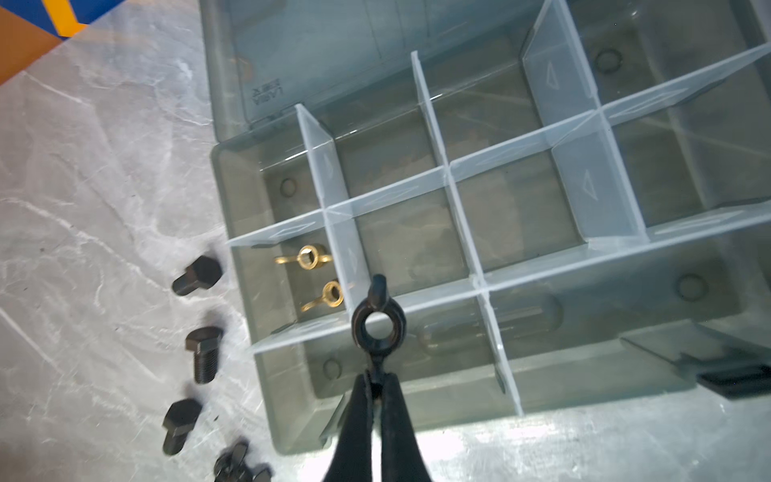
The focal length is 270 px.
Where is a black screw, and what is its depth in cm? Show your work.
Location: (202, 275)
Edges: (178, 294), (217, 261)
Size in pixels = sqrt((217 - 178)**2 + (294 - 261)**2) = 51 px
True size ~ 4.3 cm
Depth = focal length * true size / size in pixels = 270 * 4.3 / 51 = 22.8 cm
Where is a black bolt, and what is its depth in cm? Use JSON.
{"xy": [202, 342], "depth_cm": 21.8}
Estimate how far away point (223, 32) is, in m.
0.246
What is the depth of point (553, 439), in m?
0.180
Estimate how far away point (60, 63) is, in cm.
29.5
